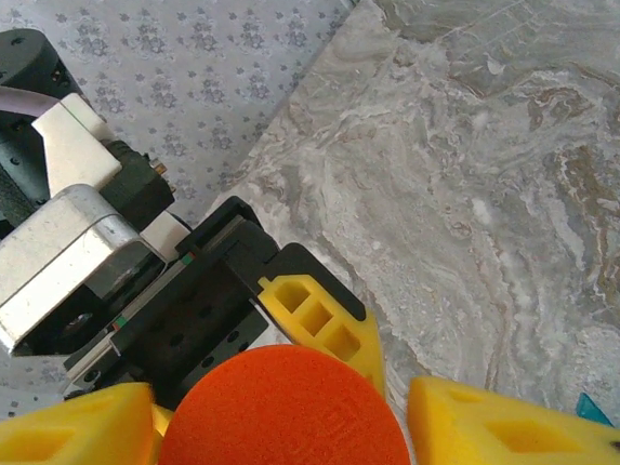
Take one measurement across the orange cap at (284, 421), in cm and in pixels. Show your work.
Actual size ≈ 4.3 cm
Edge pixels: (171, 421), (396, 421)
Size in pixels = 396 - 171 = 225 px
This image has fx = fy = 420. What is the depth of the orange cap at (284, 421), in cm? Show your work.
Distance from the camera = focal length × actual size / size in pixels = 420 × 4.3 / 225 = 8.0 cm
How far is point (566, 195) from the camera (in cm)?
35.5
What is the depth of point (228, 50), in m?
0.719
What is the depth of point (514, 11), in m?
0.479
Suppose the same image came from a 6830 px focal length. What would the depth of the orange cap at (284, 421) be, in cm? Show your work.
Distance from the camera = focal length × actual size / size in pixels = 6830 × 4.3 / 225 = 130.5 cm
